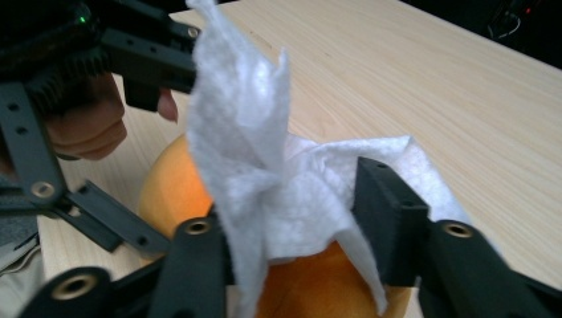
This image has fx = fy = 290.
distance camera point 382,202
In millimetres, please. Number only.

77

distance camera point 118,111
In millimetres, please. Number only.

165

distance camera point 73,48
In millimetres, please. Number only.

127

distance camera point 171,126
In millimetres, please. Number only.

280

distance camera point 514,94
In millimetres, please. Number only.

345

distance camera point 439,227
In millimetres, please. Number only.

67

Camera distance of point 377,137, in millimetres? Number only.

282

